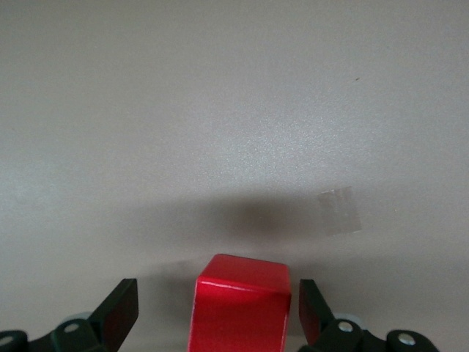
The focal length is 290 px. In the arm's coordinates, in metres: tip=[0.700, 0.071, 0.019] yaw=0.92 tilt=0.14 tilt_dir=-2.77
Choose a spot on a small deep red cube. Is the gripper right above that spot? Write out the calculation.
Small deep red cube: pixel (241, 303)
Spot straight below the gripper: (218, 286)
Error right in the image ~ 0.015 m
Error up in the image ~ -0.001 m
Image right, in the arm's axes = (cos(yaw), sin(yaw)) = (cos(0.92), sin(0.92)) = (0.606, 0.796)
Image up, in the arm's axes = (-sin(yaw), cos(yaw)) = (-0.796, 0.606)
Move = error right * image right + error up * image up = 0.015 * (0.606, 0.796) + (-0.001) * (-0.796, 0.606) = (0.010, 0.011) m
New position = tip + move = (0.700, 0.071) + (0.010, 0.011) = (0.710, 0.082) m
Distance to move = sqrt(0.010**2 + 0.011**2) = 0.015 m
Lined up (within 0.02 m)? 0.015 < 0.02, so yes
